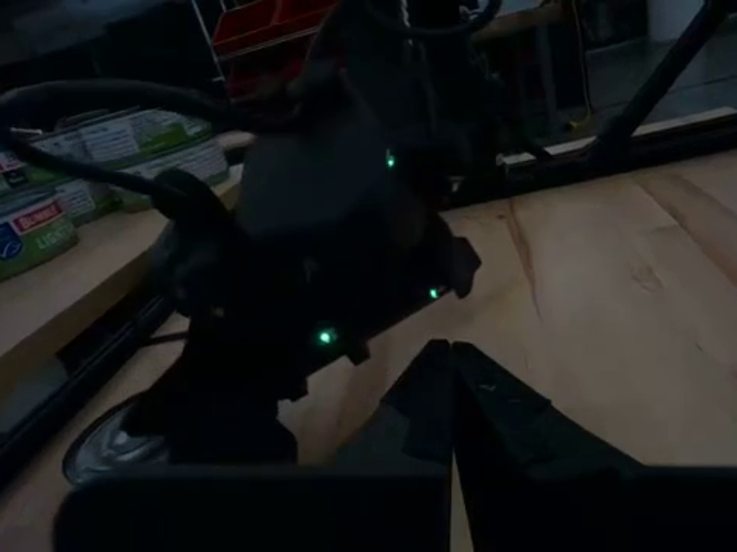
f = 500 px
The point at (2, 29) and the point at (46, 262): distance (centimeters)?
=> 451.4
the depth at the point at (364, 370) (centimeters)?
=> 36.2
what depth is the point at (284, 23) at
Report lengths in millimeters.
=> 3091
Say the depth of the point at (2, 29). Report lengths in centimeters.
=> 372.5
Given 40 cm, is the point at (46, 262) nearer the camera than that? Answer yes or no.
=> Yes
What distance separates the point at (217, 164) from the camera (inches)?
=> 14.6
